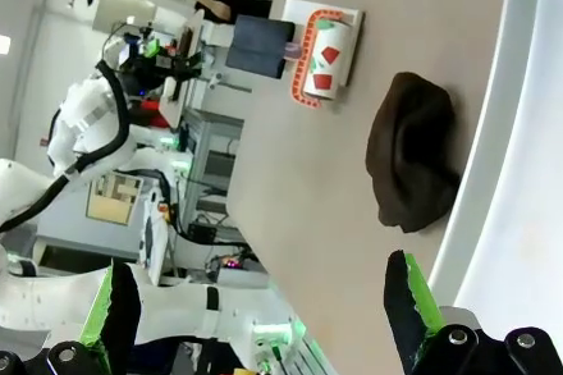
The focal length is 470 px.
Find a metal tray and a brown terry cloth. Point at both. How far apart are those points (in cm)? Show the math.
Metal tray: pixel (547, 247), depth ~ 27.1 cm
Brown terry cloth: pixel (413, 183), depth ~ 38.4 cm
Offset across the image ~ 7.4 cm
Depth offset = 38.4 - 27.1 = 11.3 cm
Distance = sqrt(offset across the image**2 + depth offset**2) = sqrt(7.4**2 + 11.3**2) = 13.5 cm
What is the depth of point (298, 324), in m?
0.87
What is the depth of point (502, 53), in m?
0.33
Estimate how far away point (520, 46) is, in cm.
32.1
